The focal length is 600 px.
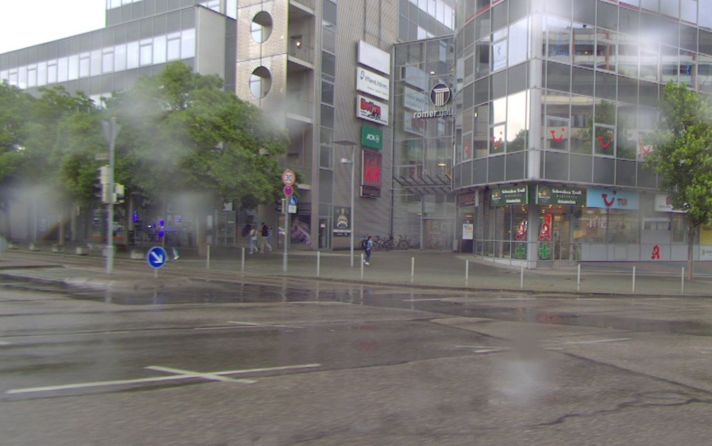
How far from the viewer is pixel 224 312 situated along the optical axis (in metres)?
11.1

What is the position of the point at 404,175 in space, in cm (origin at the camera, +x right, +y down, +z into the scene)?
(374, -344, 4473)

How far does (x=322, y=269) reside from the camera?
77.0ft

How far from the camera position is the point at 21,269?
2023 centimetres

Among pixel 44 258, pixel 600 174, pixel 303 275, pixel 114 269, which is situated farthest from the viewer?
pixel 600 174

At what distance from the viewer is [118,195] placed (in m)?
19.9

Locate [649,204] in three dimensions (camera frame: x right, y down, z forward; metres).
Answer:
(18.39, -1.11, 35.41)

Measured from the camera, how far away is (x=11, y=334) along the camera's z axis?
340 inches

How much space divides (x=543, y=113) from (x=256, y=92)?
19975mm

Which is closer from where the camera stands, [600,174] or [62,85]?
[600,174]

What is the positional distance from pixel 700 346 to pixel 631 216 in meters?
28.5

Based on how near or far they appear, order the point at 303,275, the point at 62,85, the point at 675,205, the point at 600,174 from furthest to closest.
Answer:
the point at 62,85 → the point at 675,205 → the point at 600,174 → the point at 303,275

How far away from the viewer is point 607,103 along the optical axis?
3249cm

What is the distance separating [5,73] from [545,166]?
47.6 meters

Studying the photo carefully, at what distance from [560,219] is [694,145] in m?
8.43

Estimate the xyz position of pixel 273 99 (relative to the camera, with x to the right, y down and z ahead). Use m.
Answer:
(-5.21, -7.63, 39.47)

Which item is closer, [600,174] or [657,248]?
[600,174]

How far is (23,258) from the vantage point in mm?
22578

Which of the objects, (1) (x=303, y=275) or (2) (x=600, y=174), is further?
(2) (x=600, y=174)

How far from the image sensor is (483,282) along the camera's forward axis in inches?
812

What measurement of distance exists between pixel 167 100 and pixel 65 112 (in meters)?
9.78

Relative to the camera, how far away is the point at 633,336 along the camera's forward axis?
8663mm

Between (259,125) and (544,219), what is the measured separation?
16.7 m
